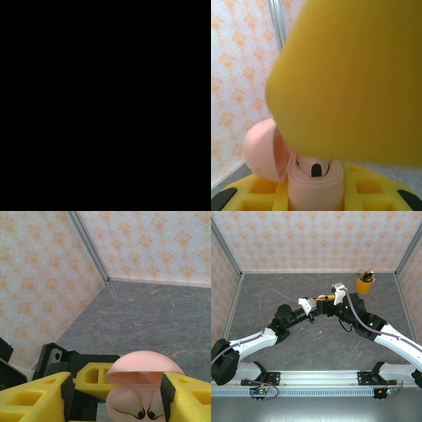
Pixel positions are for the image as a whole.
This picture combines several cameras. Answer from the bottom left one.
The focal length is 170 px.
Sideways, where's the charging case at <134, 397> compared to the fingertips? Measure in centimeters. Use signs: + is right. 1
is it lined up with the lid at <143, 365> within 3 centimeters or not Yes.
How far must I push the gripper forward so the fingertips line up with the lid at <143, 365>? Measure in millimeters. 8
